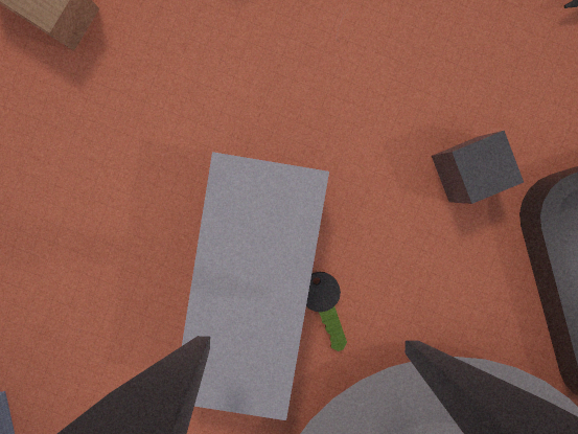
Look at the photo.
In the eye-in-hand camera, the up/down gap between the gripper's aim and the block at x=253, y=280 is 1.2 centimeters up.
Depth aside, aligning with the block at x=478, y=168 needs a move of 8.2 centimeters to the right and 6.1 centimeters up.
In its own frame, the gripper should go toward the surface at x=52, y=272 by 12.2 centimeters to the left and 0.9 centimeters up.
